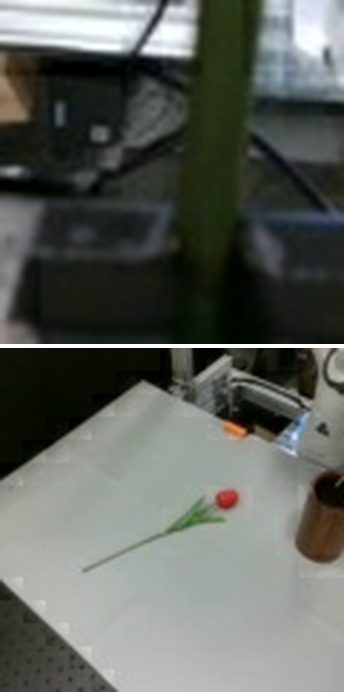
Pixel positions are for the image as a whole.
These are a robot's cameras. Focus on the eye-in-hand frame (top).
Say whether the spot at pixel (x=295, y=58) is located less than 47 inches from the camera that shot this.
Yes
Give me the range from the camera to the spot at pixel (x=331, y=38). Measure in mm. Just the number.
485
